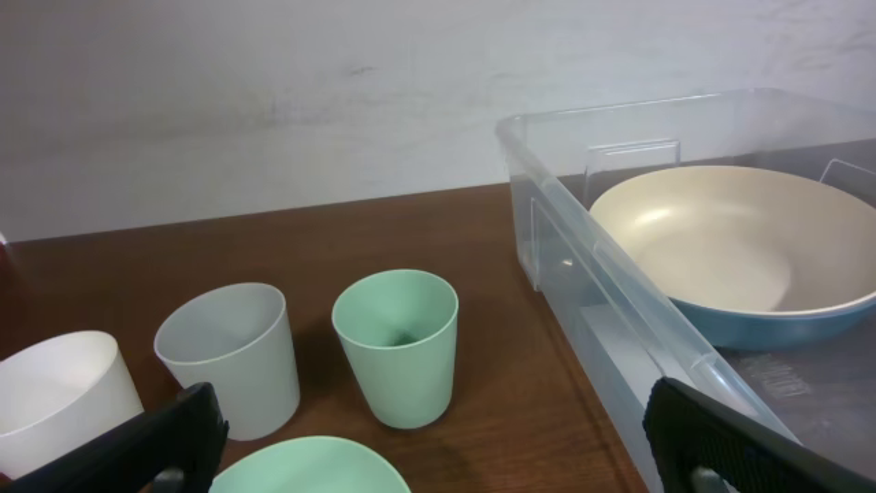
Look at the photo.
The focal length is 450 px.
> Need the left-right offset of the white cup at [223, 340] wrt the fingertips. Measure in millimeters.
The side-to-side move that centers the gripper on the white cup at [223, 340] is 152 mm to the left.
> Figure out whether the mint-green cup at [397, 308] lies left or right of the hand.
Relative to the gripper, the mint-green cup at [397, 308] is on the left.
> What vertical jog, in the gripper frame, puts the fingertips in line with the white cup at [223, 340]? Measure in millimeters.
The TCP, moving up or down in the gripper frame to center on the white cup at [223, 340], needs to go 123 mm down.
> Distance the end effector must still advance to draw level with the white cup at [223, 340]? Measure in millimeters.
Along the tool axis, the white cup at [223, 340] sits beyond the tool tip by 179 mm.
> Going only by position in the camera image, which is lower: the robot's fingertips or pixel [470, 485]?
In the camera image, pixel [470, 485] appears lower than the robot's fingertips.
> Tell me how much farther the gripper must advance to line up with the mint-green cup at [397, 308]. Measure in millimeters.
The approach depth from the fingertips to the mint-green cup at [397, 308] is about 193 mm.
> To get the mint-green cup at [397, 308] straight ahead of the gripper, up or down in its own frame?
In the gripper's frame, pointing straight at the mint-green cup at [397, 308] requires the gripper to move down.
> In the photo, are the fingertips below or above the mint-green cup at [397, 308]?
The fingertips appear below the mint-green cup at [397, 308] in the photo.
